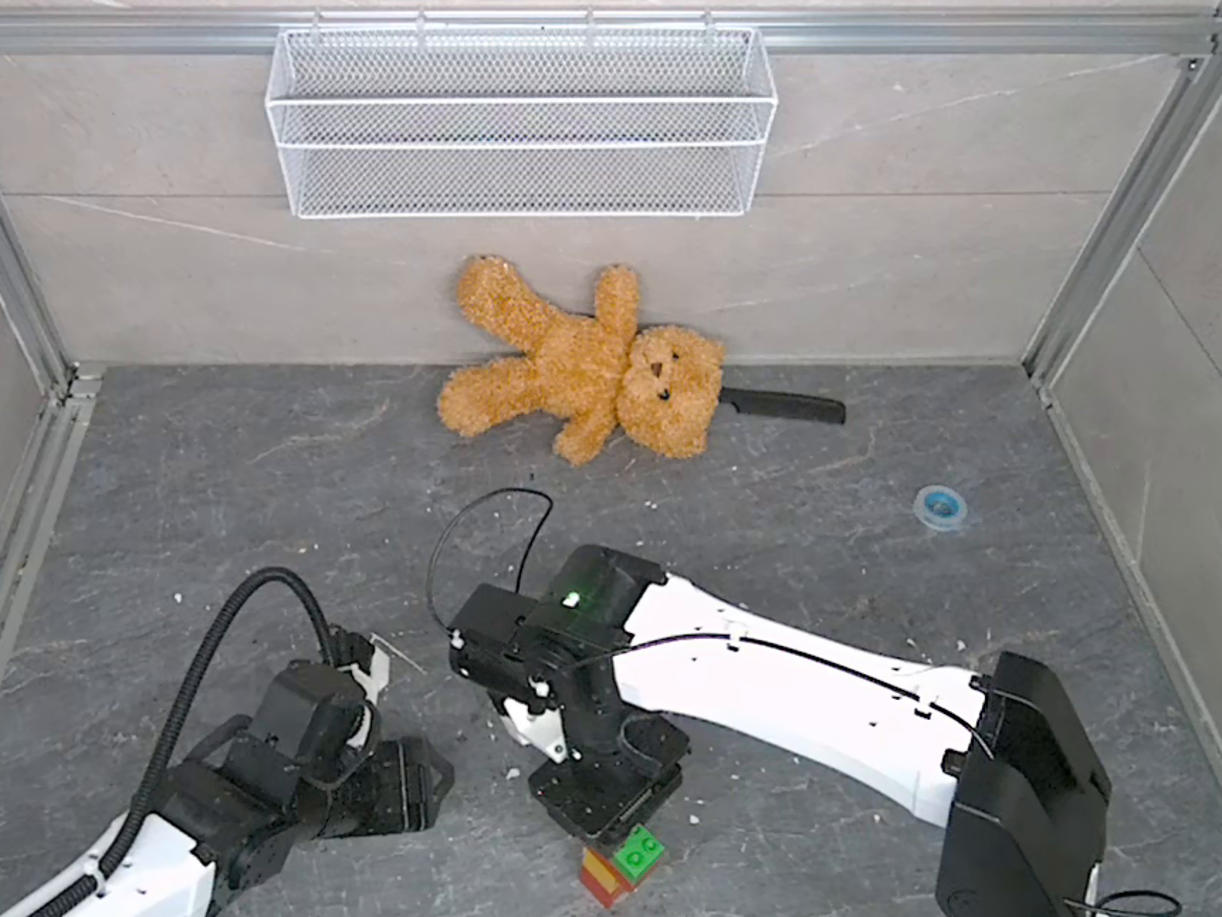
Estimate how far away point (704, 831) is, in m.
0.887
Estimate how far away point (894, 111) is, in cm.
101.3
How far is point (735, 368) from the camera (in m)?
1.232
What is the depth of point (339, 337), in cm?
125.2
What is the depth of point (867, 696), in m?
0.504
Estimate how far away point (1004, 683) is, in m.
0.495
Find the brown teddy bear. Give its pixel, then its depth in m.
(605, 379), 1.136 m
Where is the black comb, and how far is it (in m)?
(826, 409), 1.199 m
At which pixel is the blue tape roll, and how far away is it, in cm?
(938, 507), 110.1 cm
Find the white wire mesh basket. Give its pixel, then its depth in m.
(698, 127), 0.908 m
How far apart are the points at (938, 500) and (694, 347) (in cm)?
30.6
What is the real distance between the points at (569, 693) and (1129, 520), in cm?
86.6
